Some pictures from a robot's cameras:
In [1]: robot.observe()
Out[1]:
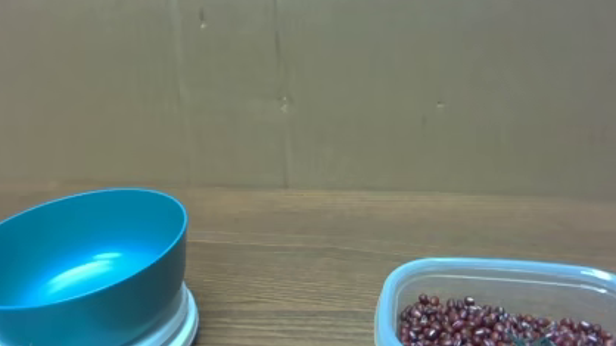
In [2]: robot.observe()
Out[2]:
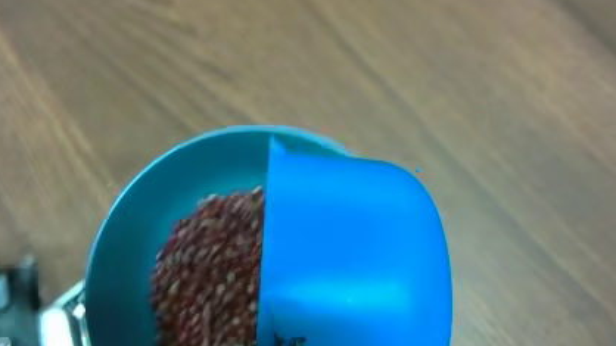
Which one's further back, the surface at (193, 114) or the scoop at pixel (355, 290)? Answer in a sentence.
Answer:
Of the surface at (193, 114) and the scoop at pixel (355, 290), the one with the larger depth is the surface at (193, 114).
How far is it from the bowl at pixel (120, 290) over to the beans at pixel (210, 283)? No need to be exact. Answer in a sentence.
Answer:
distance from the bowl at pixel (120, 290) to the beans at pixel (210, 283) is roughly 2 inches
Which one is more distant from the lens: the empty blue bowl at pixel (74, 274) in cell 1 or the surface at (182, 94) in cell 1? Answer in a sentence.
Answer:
Depth comparison of the empty blue bowl at pixel (74, 274) in cell 1 and the surface at (182, 94) in cell 1: the farther is the surface at (182, 94) in cell 1.
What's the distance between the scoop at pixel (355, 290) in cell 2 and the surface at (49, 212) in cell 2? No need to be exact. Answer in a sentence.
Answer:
The straight-line distance between the scoop at pixel (355, 290) in cell 2 and the surface at (49, 212) in cell 2 is 12 inches.
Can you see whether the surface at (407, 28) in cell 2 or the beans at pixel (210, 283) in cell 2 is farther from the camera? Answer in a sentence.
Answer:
Between the surface at (407, 28) in cell 2 and the beans at pixel (210, 283) in cell 2, the object deeper in the scene is the surface at (407, 28) in cell 2.
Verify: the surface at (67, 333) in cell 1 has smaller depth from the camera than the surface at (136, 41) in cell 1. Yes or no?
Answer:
Yes
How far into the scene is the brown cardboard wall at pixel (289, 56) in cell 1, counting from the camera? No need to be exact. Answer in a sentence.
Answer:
The brown cardboard wall at pixel (289, 56) in cell 1 sits 24 inches from the camera.
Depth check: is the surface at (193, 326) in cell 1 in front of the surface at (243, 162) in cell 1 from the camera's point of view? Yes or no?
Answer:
Yes
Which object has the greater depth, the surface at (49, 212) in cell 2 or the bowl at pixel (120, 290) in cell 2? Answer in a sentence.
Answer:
Of the surface at (49, 212) in cell 2 and the bowl at pixel (120, 290) in cell 2, the camera is farther from the surface at (49, 212) in cell 2.
